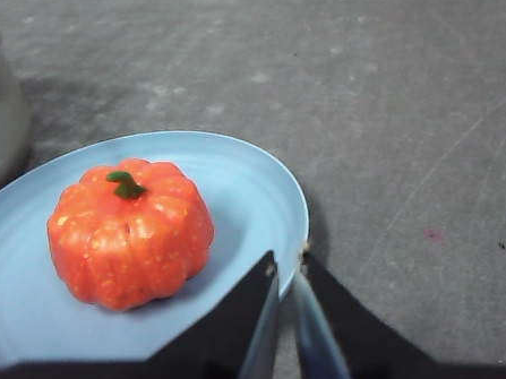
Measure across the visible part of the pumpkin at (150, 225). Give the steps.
True span: about 7.6 cm
Edges: (53, 258), (206, 207)
Span in the image = sqrt((206 - 53)^2 + (258 - 207)^2) = 161 px
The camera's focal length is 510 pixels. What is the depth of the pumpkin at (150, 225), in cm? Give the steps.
Distance from the camera = focal length * true span / span in the image = 510 * 7.6 / 161 = 24.1 cm
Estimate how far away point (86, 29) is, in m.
0.600
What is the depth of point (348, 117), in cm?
40.0
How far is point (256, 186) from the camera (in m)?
0.326
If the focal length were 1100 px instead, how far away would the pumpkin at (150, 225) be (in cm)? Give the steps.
Distance from the camera = focal length * true span / span in the image = 1100 * 7.6 / 161 = 51.9 cm
